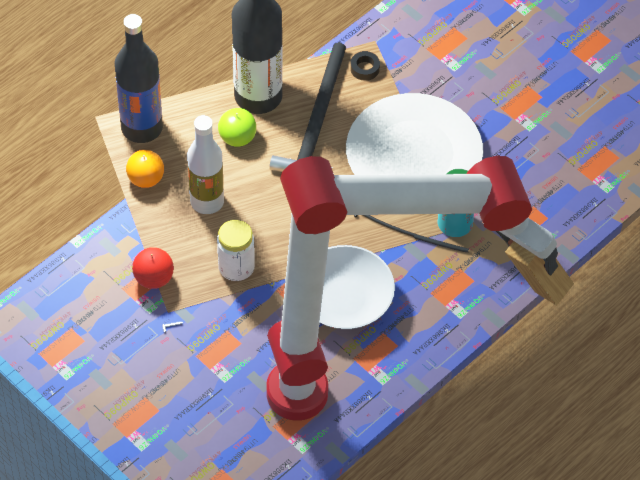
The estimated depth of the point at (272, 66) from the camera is 13.9 ft.
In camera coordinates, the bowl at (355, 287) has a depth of 13.6 ft.
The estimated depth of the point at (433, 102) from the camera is 14.2 ft.
